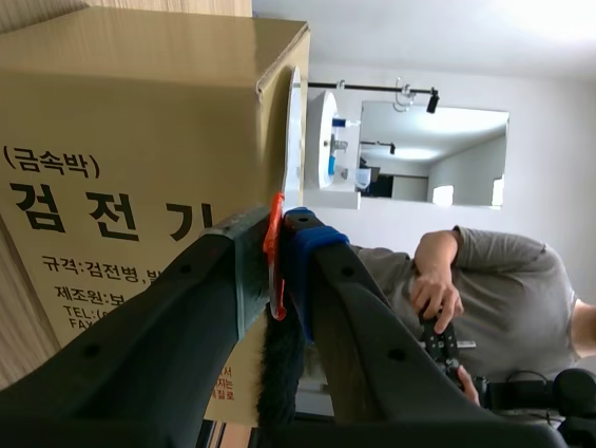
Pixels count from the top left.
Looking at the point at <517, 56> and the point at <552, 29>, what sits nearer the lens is the point at <552, 29>.
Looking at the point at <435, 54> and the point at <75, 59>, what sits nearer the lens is the point at <75, 59>.
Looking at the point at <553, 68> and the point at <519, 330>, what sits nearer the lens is the point at <519, 330>.
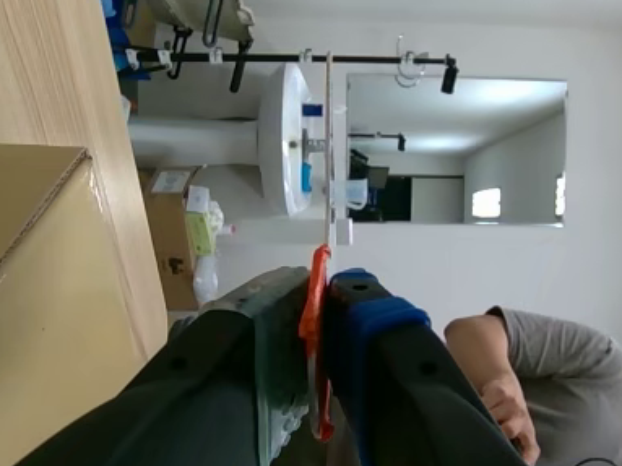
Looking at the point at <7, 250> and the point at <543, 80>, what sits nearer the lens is the point at <7, 250>.
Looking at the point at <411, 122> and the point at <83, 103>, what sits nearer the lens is the point at <83, 103>.
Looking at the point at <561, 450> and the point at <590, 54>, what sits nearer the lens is the point at <561, 450>.
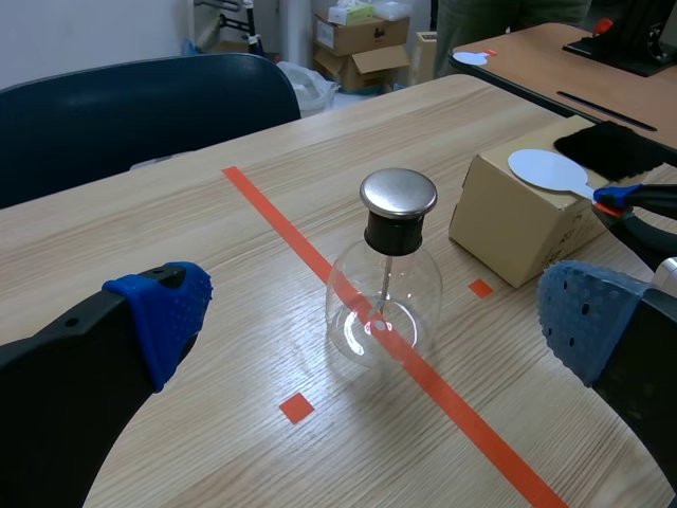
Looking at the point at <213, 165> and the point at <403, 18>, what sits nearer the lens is the point at <213, 165>.
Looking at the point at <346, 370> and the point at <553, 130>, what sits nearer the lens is the point at <346, 370>.
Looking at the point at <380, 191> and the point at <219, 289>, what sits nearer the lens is the point at <380, 191>.
